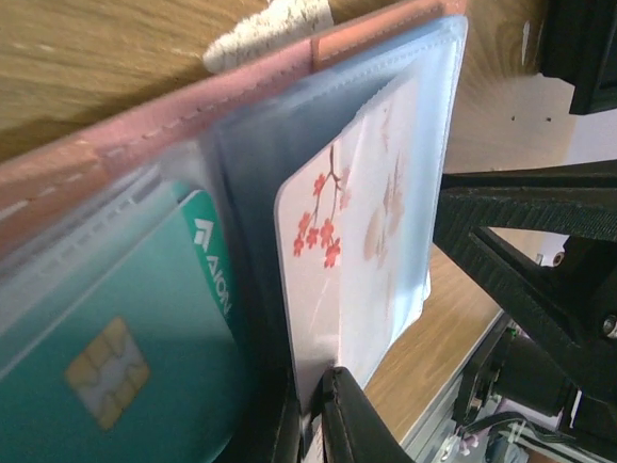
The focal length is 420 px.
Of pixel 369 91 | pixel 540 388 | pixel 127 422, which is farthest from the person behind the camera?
pixel 540 388

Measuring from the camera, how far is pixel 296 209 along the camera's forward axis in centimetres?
6.1

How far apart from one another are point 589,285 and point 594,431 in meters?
0.26

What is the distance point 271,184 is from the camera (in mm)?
68

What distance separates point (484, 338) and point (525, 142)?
178mm

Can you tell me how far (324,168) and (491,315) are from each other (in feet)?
1.17

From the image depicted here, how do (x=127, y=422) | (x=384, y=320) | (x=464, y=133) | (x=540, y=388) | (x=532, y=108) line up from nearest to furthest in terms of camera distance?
(x=127, y=422) < (x=384, y=320) < (x=464, y=133) < (x=532, y=108) < (x=540, y=388)

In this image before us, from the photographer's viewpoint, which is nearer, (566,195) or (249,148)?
(249,148)

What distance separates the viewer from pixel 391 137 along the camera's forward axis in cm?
8.5

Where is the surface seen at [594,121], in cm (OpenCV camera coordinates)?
(38.7, -14.9, 56.6)

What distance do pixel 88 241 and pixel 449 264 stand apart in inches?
7.14

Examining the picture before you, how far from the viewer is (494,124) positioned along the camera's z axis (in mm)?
204

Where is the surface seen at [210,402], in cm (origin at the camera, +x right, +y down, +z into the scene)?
(-1.6, 2.8, 6.7)

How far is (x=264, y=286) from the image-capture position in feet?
0.25

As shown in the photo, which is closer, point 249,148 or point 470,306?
point 249,148

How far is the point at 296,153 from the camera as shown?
2.76 inches

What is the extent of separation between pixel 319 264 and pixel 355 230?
0.01 m

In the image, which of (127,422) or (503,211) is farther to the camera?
(503,211)

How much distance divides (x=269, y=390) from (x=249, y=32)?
6.3 cm

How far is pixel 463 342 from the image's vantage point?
29.3 centimetres

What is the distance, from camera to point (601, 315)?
0.406 ft

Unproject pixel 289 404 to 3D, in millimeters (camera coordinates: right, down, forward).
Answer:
(-4, 32, 77)

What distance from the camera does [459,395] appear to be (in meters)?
0.33
